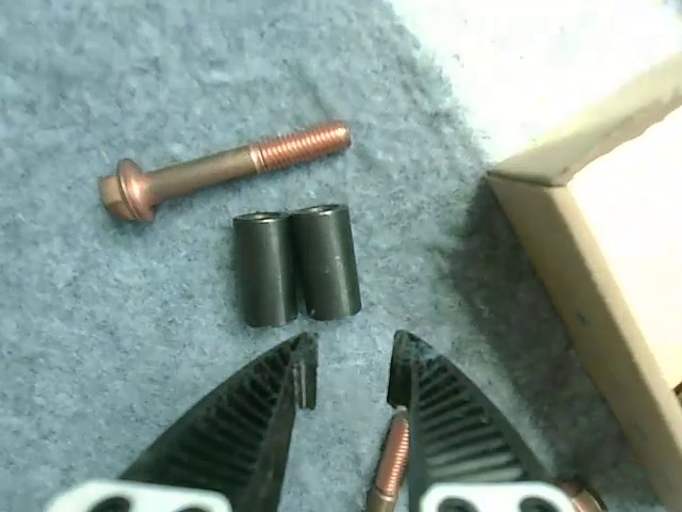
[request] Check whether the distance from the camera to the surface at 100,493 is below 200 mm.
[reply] Yes.
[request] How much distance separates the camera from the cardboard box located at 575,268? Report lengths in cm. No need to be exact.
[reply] 12 cm or so.
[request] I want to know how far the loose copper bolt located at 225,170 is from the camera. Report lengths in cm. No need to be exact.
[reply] 15 cm, roughly.
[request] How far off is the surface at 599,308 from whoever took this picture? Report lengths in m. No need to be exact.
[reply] About 0.12 m.
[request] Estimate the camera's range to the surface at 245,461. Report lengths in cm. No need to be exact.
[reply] 8 cm from the camera.
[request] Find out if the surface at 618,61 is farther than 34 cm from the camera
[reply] No.
